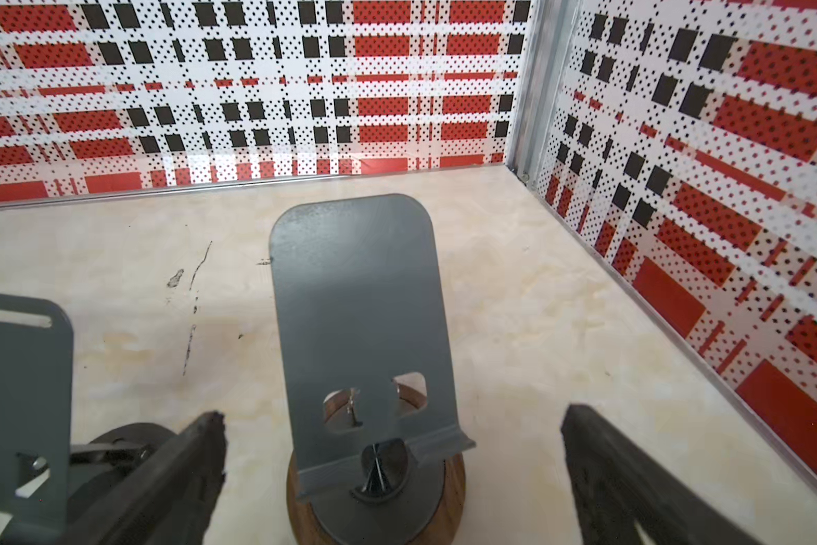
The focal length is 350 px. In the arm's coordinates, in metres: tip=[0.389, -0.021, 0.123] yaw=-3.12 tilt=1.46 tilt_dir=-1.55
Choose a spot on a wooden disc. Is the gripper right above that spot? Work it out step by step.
Wooden disc: pixel (452, 502)
Spot straight below the gripper: below the picture
Offset right in the picture ≈ 0.030 m
Offset up in the picture ≈ 0.026 m
Picture right, in the arm's axes = (cos(yaw), sin(yaw)) = (cos(-3.12), sin(-3.12)) = (-1.000, -0.022)
Picture up, in the arm's axes = (-sin(yaw), cos(yaw)) = (0.022, -1.000)
Move = offset right · picture right + offset up · picture up = 0.030 · (-1.000, -0.022) + 0.026 · (0.022, -1.000) = (-0.029, -0.027) m
Goal = tip + move = (0.389, -0.021) + (-0.029, -0.027) = (0.360, -0.048) m
Length of the move = √((-0.029)² + (-0.027)²) = 0.040 m
Lined up (within 0.02 m)? 0.040 ≥ 0.02, so no
